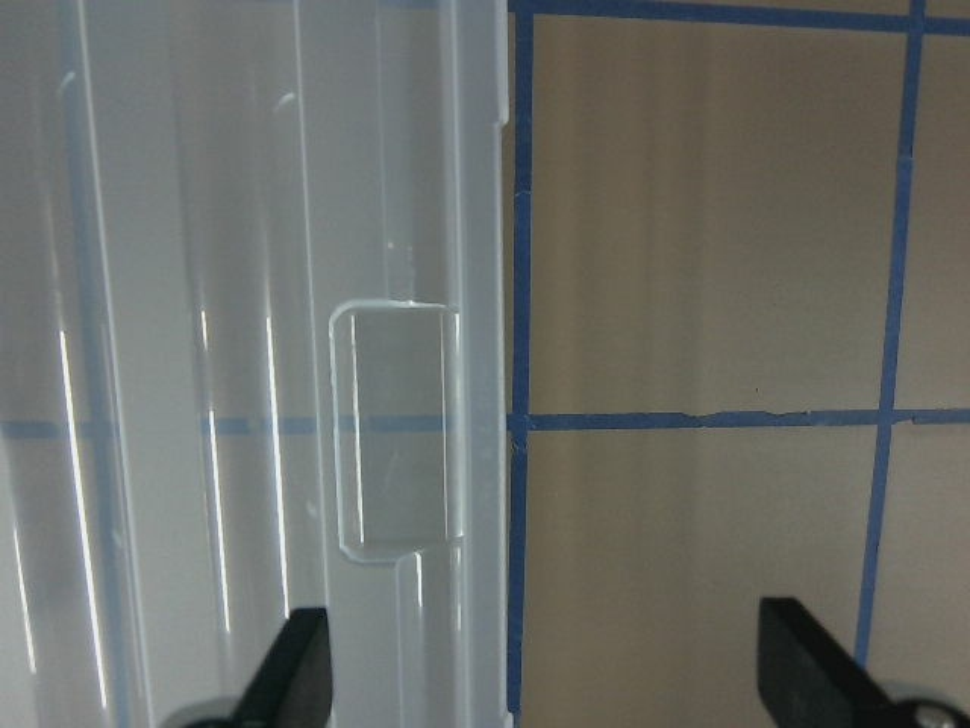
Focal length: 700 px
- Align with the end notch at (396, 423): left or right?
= left
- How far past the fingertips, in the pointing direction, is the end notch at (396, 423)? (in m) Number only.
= 0.263
